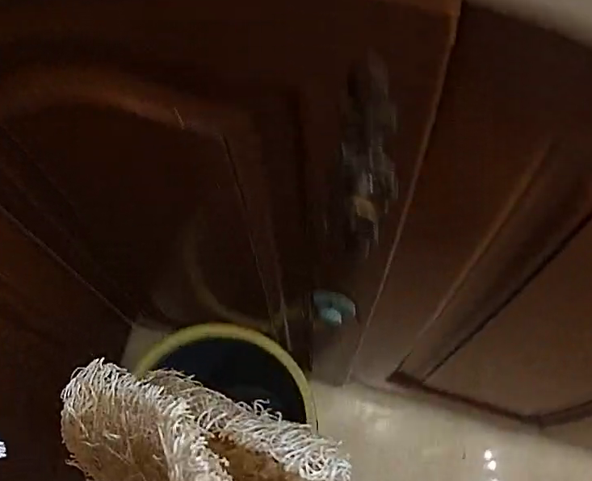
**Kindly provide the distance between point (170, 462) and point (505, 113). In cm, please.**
Approximately 17.6cm.

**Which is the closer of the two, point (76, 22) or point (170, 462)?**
Point (170, 462).

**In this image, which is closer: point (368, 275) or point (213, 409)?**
Point (213, 409).

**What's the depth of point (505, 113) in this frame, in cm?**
Approximately 18.4cm.

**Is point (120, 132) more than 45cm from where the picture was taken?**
No.

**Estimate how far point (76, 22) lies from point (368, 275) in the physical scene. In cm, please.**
Approximately 24.6cm.

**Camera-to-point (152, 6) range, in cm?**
Approximately 17.4cm.

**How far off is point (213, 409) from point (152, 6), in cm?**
Approximately 15.0cm.

